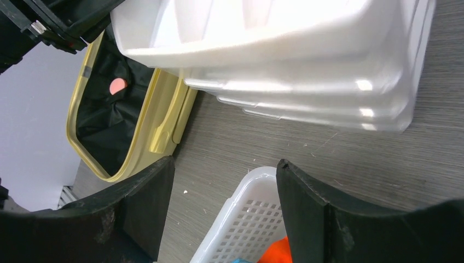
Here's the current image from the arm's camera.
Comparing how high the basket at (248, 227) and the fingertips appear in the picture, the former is lower.
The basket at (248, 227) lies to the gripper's right.
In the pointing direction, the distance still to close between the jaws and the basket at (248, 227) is 0.6 inches.
